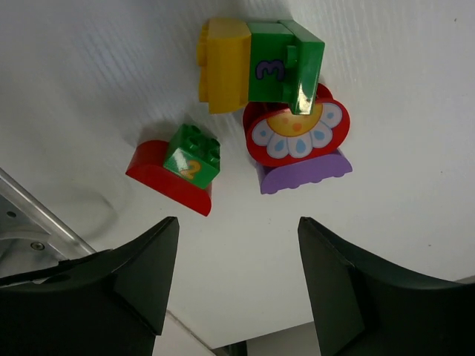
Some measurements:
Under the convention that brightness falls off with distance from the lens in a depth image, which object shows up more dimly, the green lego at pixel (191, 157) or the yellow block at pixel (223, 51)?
The green lego
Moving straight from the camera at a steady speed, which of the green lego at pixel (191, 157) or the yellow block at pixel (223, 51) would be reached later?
The green lego
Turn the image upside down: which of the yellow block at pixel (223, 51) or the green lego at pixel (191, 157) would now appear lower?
The yellow block
